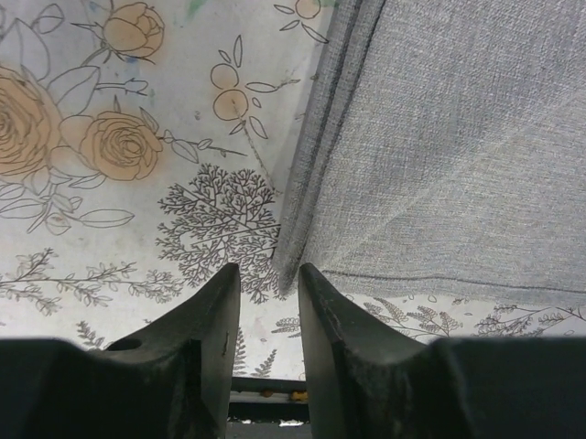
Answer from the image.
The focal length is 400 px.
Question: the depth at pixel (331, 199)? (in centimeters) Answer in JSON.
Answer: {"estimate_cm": 17.0}

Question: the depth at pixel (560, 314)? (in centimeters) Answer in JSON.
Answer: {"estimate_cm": 24.4}

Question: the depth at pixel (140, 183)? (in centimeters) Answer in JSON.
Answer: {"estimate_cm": 14.9}

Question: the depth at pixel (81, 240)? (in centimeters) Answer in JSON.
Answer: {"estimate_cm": 15.5}

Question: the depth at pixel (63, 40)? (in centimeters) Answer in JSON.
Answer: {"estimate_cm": 12.1}

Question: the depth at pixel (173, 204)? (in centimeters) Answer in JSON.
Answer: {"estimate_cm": 15.6}

